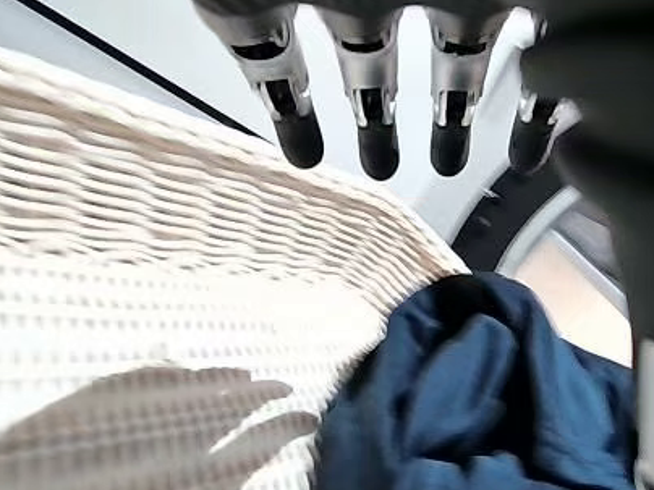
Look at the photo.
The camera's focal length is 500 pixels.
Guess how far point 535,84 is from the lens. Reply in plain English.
From the lens, point 535,84 is about 6.7 cm away.
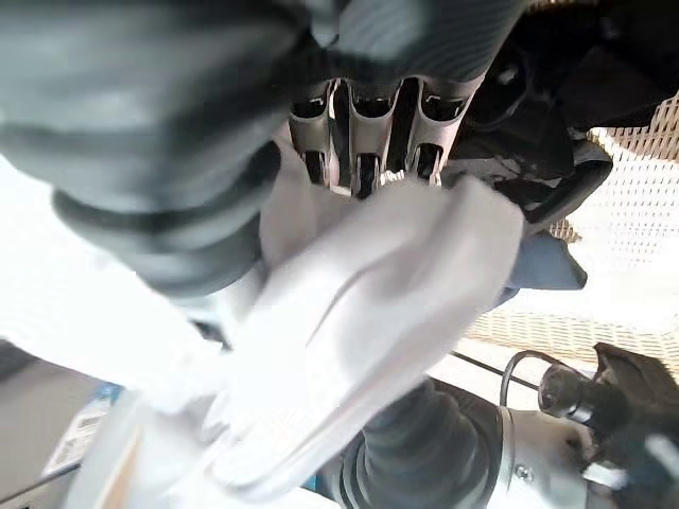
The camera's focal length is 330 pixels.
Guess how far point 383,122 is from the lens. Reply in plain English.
From the lens, point 383,122 is about 11.6 cm away.
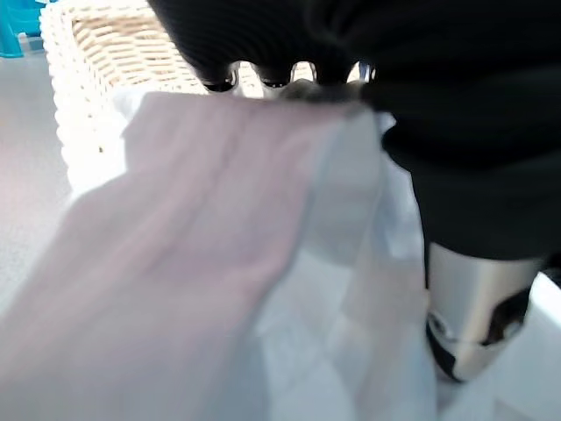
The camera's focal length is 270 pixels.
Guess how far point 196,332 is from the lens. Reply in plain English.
From the lens, point 196,332 is about 12.6 cm away.
